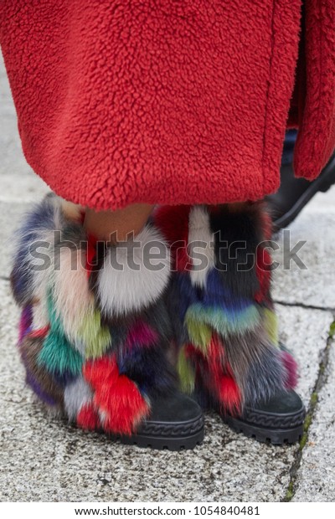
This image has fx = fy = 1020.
(1) What depth would a depth sensor at the camera report for the white fur tuft at pixel (131, 280)? No need to be exact.
Solution: Estimated at 136 cm.
(2) The multicolored fur boot at pixel (99, 331) length? No need to be exact.
Solution: I make the multicolored fur boot at pixel (99, 331) about 37 cm.
(3) How wide does the hand have to open to take the white fur tuft at pixel (131, 280)? No need to be exact.
Solution: It measures about 9 cm.
